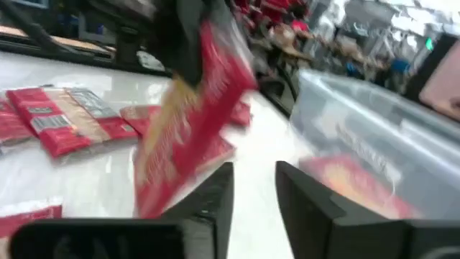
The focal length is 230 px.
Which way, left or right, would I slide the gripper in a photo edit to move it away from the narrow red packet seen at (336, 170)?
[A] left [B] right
A
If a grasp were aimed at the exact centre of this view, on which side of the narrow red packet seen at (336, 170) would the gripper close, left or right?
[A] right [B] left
B
